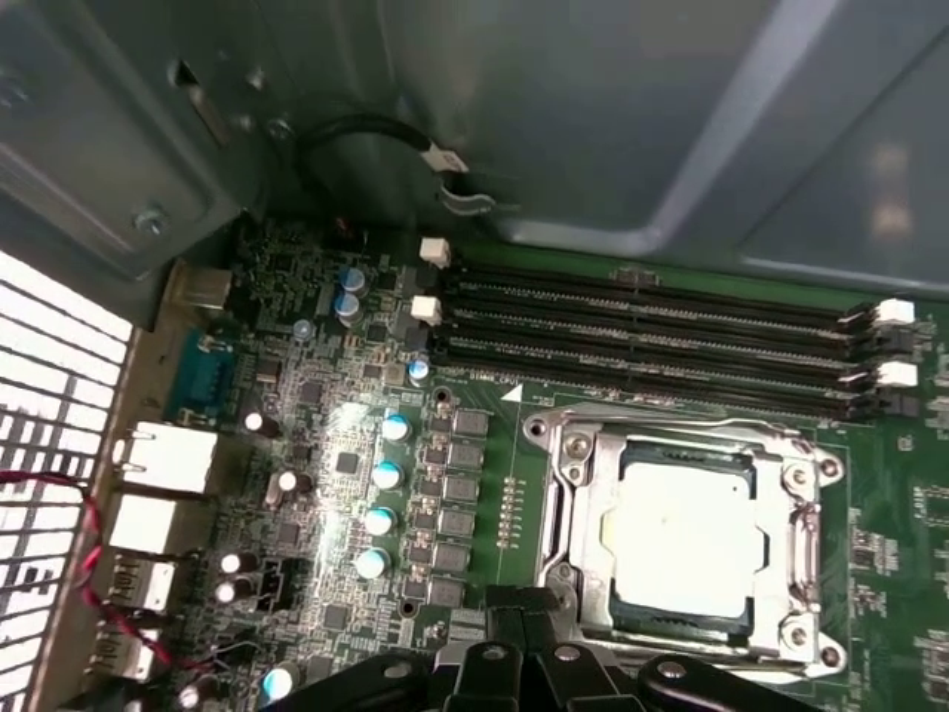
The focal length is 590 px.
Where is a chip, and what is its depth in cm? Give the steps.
Position in the image: (455, 522)
Opposite edges: (438, 523), (475, 523)
Size in the image = 475 − 438 = 37 px
Real size ≈ 1.1 cm
Depth = focal length × real size ÷ size in the image = 590 × 1.1 ÷ 37 = 17.5 cm
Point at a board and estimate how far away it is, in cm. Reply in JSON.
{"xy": [884, 579], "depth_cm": 17.9}
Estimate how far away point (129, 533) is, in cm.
15.5
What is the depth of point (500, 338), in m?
0.196
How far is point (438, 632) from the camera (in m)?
0.175
